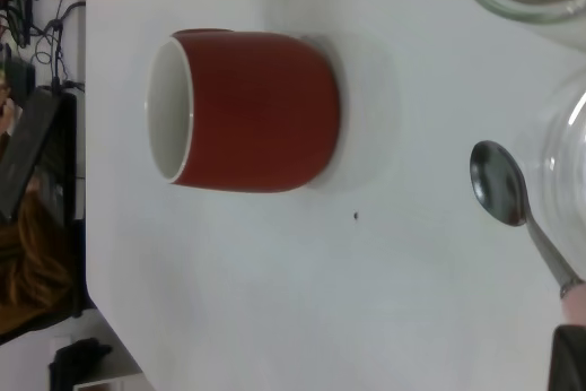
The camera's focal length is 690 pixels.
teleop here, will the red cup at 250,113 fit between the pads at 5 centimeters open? no
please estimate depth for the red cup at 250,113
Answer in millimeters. Depth: 354 millimeters.
